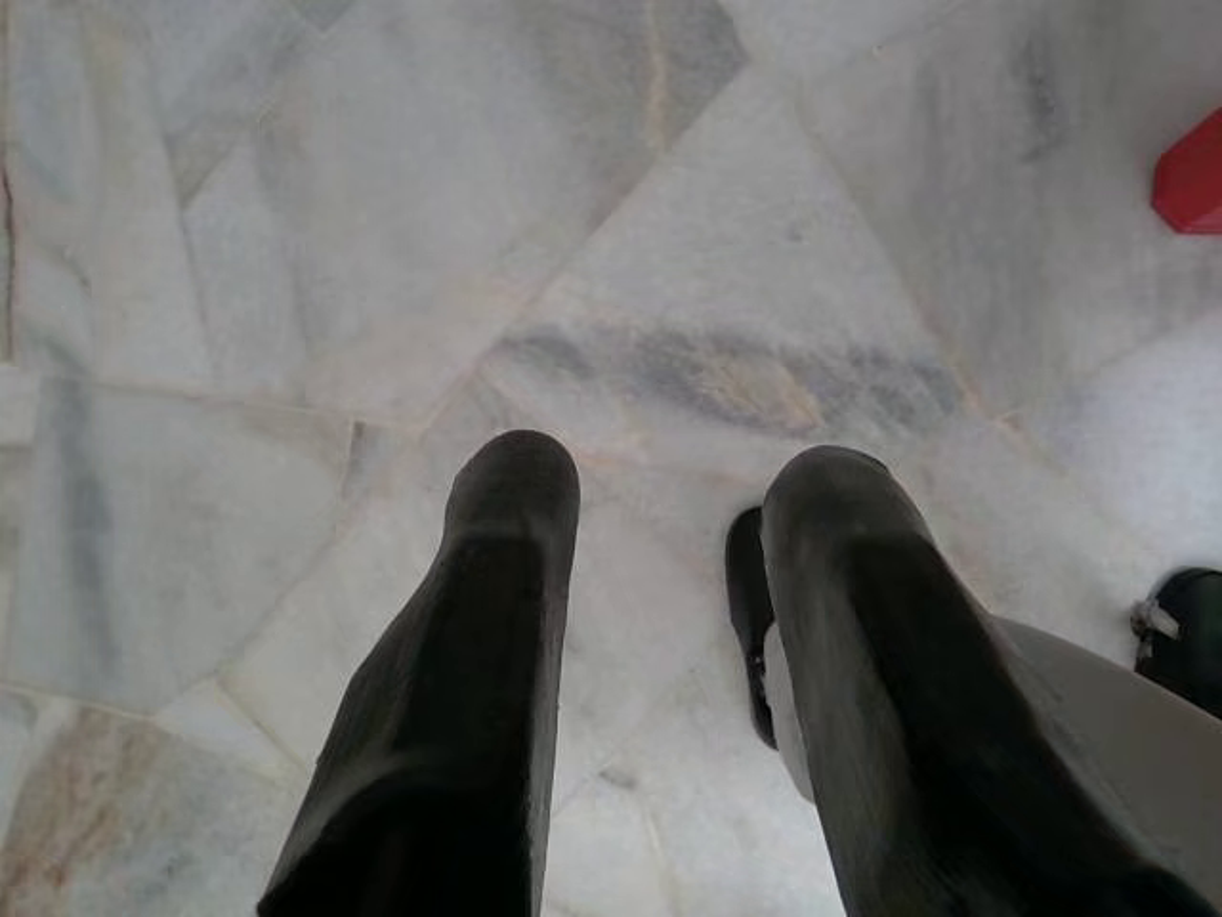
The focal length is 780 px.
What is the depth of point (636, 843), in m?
0.650
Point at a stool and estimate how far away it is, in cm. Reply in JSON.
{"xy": [1192, 174], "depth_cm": 55.2}
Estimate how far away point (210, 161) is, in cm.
73.7
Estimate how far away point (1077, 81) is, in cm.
60.3
